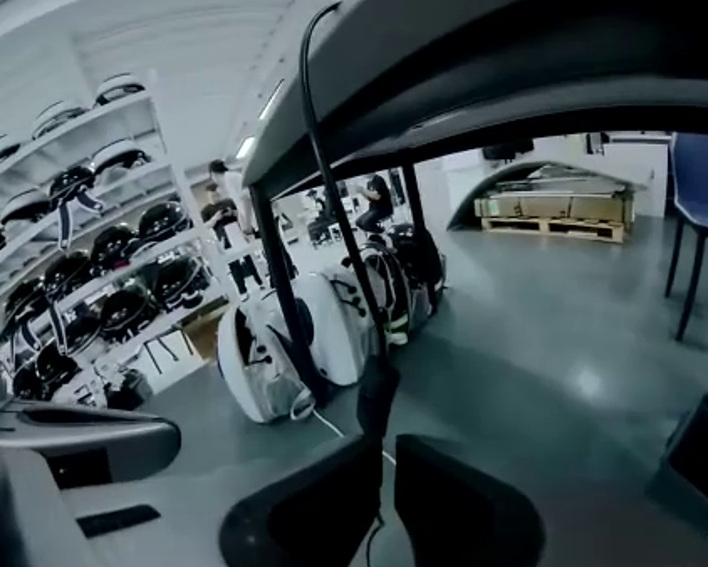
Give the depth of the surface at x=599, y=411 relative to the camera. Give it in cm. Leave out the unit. 42.5
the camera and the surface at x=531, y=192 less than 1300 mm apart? No.
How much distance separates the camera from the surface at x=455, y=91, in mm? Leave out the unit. 143
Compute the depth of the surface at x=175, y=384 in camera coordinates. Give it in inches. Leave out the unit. 51.2
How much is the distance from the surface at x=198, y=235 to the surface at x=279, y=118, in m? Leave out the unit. 1.355
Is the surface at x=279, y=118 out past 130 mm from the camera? Yes.
